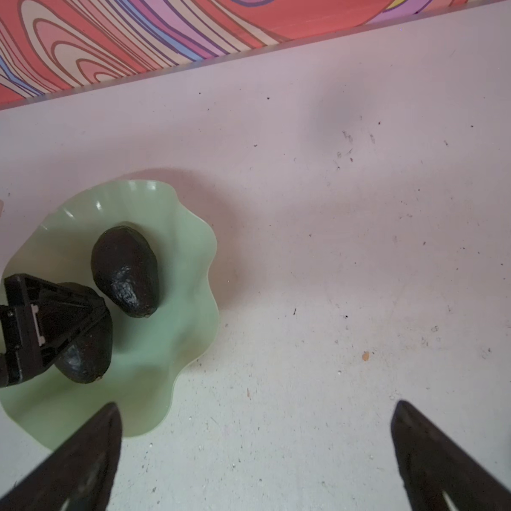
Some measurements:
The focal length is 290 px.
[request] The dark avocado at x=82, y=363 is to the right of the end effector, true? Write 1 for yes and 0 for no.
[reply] 0
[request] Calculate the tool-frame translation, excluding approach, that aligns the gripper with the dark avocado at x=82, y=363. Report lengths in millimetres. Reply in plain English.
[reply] To center the dark avocado at x=82, y=363 on the tool axis, the gripper moves 147 millimetres left and 104 millimetres down.
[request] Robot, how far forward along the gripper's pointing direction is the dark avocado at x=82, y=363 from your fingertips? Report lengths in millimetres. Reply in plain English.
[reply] Depth-wise, along the approach, the dark avocado at x=82, y=363 lies in front of the fingers by 123 millimetres.
